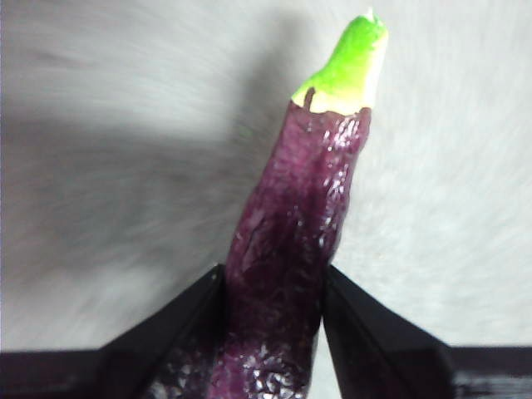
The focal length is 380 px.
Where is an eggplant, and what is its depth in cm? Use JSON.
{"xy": [287, 234], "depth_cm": 10.7}
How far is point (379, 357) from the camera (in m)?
0.078
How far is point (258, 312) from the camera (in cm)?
10.8
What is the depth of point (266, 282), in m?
0.108
